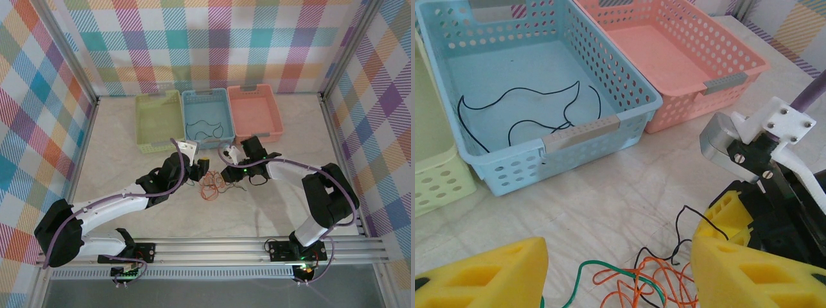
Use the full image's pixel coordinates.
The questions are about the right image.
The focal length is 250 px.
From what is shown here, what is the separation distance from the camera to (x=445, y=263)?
23.1 centimetres

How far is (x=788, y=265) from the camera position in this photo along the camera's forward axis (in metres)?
0.067

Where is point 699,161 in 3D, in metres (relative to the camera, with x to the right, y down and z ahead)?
(0.114, 0.010, 0.347)

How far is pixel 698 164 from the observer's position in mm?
344

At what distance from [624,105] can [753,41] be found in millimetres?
446

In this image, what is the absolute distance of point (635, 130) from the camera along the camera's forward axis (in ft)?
1.026

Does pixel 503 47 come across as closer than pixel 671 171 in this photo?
No

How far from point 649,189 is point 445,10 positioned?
1.217 ft

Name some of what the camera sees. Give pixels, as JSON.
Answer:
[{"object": "thin black cable", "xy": [534, 121]}]

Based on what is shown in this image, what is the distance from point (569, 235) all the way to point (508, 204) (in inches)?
2.98

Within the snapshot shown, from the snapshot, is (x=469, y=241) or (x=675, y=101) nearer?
(x=469, y=241)

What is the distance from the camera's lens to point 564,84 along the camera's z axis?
0.395 metres

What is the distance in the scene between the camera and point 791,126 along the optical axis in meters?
0.129

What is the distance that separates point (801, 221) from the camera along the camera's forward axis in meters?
0.153

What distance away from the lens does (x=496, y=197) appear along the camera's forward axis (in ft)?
0.901

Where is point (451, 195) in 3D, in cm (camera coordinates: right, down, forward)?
(-16.8, 4.2, 25.4)

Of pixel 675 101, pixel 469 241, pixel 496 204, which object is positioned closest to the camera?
pixel 469 241

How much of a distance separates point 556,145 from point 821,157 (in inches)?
16.00
